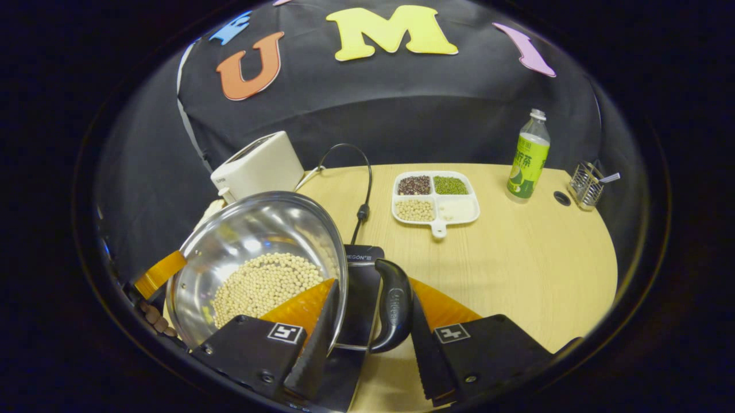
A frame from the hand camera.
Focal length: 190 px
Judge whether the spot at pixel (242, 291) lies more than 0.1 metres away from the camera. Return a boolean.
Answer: True
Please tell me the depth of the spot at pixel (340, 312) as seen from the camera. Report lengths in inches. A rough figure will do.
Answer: 4 inches.
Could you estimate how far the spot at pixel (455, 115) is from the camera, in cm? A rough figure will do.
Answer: 43 centimetres.
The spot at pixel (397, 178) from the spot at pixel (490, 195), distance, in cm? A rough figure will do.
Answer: 21 centimetres.
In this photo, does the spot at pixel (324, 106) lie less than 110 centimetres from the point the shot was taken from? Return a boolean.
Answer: True
